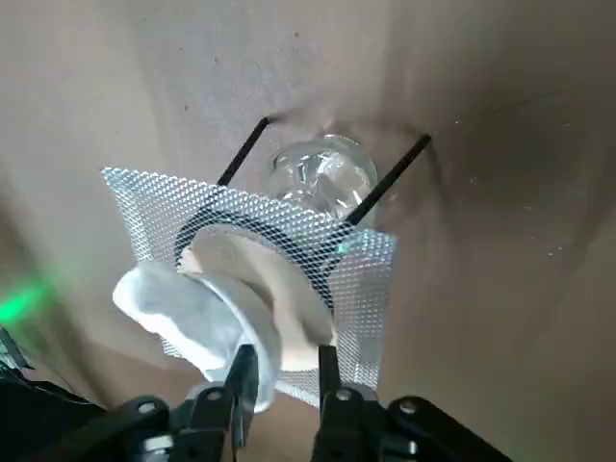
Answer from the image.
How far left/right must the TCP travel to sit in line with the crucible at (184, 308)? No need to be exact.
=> Probably 4 cm left.
